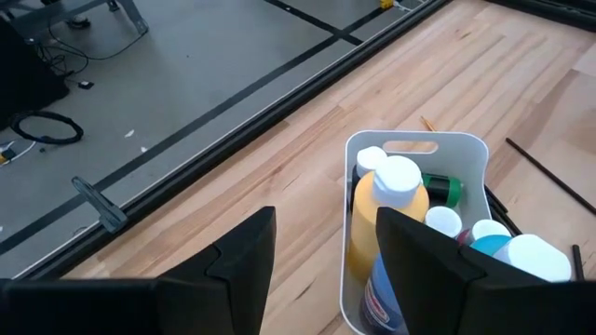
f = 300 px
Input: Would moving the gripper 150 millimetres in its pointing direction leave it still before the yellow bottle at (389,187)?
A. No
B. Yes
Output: A. No
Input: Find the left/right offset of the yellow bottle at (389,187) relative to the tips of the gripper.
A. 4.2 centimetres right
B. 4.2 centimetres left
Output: A. 4.2 centimetres right
